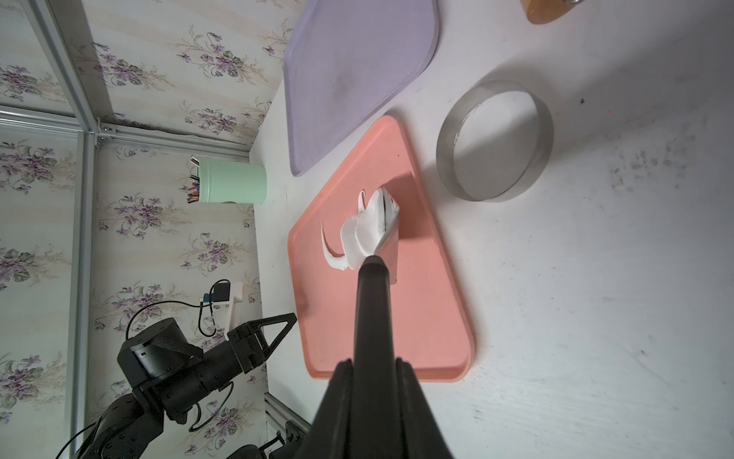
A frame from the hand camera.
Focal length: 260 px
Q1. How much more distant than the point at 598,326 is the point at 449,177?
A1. 7.4 cm

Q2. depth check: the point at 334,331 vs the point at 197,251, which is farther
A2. The point at 197,251

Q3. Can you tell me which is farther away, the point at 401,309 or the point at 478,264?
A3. The point at 401,309

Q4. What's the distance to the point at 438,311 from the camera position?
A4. 25.6 cm

